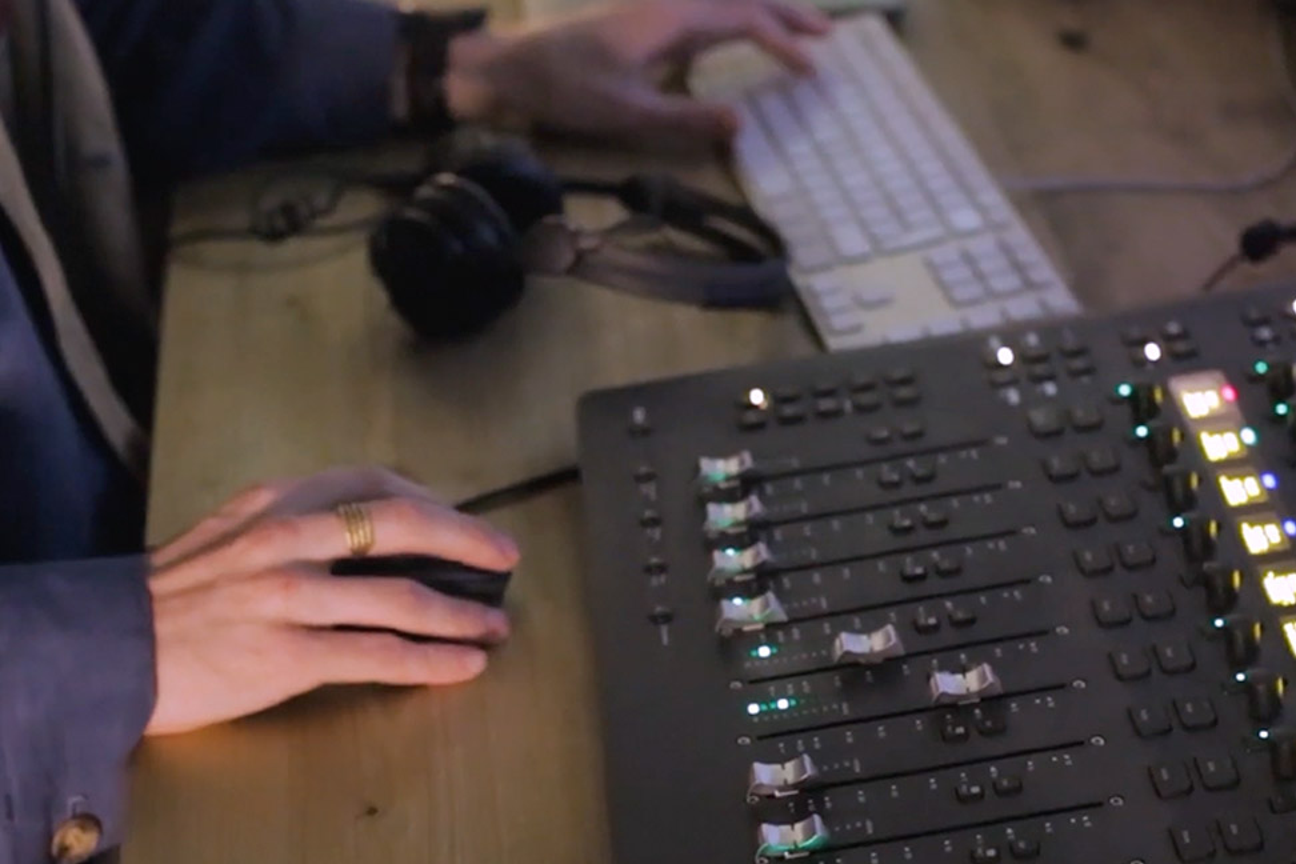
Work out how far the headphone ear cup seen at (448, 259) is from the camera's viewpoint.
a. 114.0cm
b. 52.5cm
a
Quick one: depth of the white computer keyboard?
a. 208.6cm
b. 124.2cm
b
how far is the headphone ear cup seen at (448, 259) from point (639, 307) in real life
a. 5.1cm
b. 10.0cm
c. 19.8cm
b
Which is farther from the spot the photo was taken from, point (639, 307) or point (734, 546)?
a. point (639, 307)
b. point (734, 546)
a
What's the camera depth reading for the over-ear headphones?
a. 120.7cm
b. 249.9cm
a
